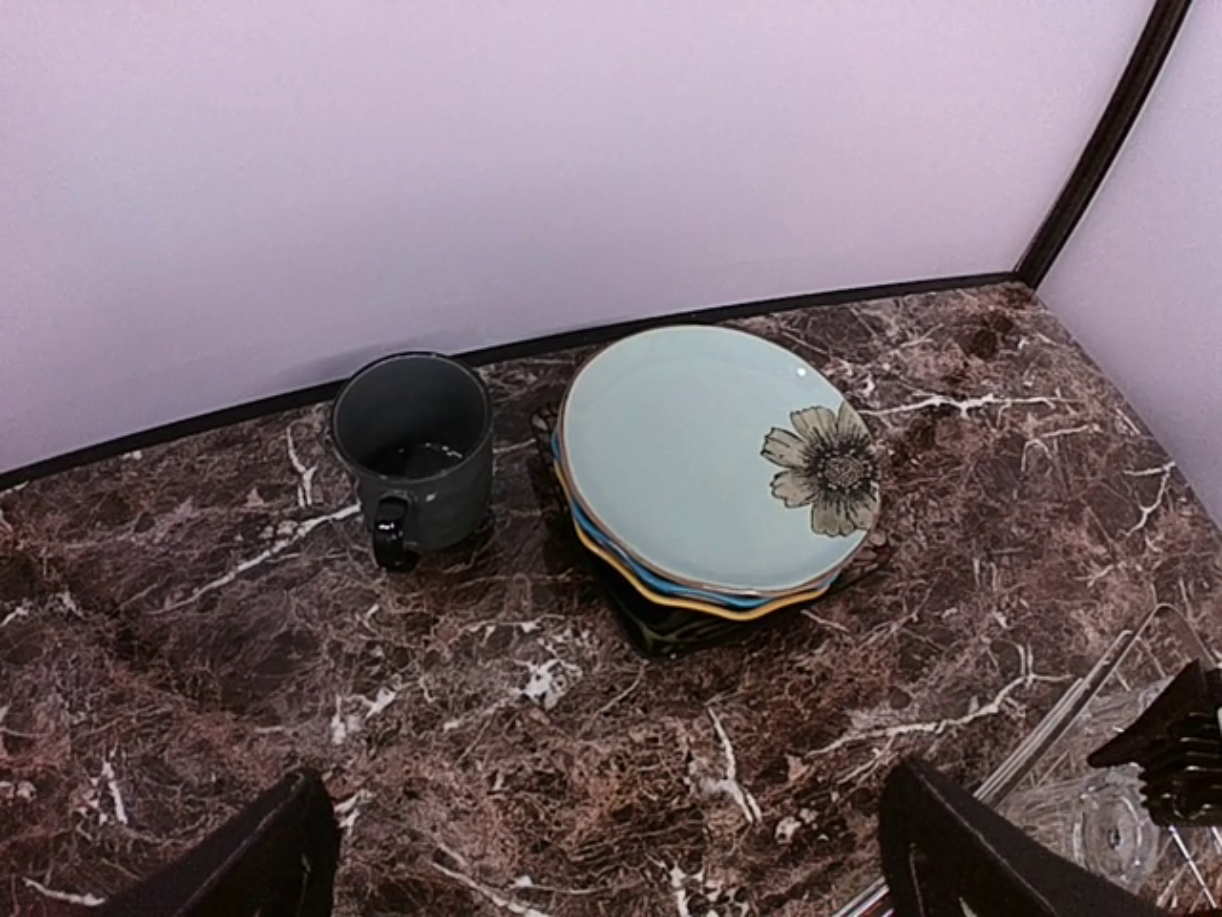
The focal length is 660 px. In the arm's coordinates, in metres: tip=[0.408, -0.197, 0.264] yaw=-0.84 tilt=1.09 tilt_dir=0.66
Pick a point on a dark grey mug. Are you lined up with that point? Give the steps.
Dark grey mug: pixel (413, 415)
Where the gripper would land if lowered vertically: (543, 873)
Offset right in the image ≈ -0.093 m
Offset up in the image ≈ 0.256 m
Image right, in the arm's axes = (cos(yaw), sin(yaw)) = (cos(-0.84), sin(-0.84)) = (0.667, -0.745)
Image up, in the arm's axes = (-sin(yaw), cos(yaw)) = (0.745, 0.667)
Move = offset right * image right + offset up * image up = -0.093 * (0.667, -0.745) + 0.256 * (0.745, 0.667) = (0.129, 0.240) m
New position = tip + move = (0.408, -0.197) + (0.129, 0.240) = (0.537, 0.043) m
Length of the move = sqrt(0.129^2 + 0.240^2) = 0.272 m
Lined up (within 0.02 m)? 0.272 >= 0.02, so no
